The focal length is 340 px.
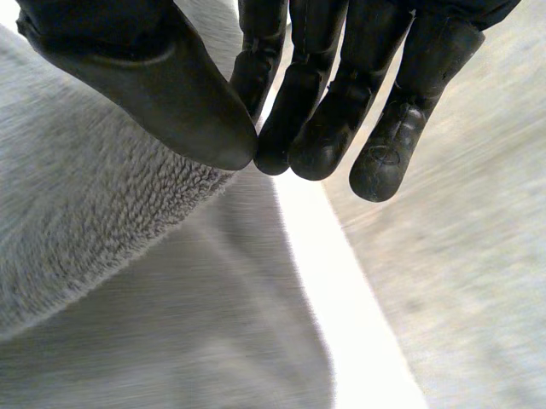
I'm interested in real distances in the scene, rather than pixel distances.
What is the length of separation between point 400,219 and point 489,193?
0.540ft

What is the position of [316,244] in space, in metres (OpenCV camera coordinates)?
(0.081, 0.076, 0.590)

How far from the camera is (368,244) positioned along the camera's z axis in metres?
0.722

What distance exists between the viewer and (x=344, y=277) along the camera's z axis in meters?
0.622

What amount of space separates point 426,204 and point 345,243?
0.605ft

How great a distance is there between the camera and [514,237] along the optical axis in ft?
1.926

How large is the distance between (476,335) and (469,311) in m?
0.041

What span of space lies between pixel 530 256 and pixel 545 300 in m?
0.073

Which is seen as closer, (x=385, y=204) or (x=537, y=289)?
(x=537, y=289)

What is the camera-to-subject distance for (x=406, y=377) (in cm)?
62.9

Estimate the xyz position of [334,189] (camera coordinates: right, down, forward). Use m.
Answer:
(0.151, -0.028, 0.783)

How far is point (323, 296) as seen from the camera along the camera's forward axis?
0.504m

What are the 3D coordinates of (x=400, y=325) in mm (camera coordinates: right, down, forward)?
(258, 246, 660)

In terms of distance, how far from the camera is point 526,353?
55.2cm

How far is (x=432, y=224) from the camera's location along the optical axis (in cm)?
66.0

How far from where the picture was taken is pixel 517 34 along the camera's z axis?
634 mm

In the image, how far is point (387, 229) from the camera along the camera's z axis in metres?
0.705

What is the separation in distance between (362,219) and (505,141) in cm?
30.4

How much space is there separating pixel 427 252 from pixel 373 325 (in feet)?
0.583
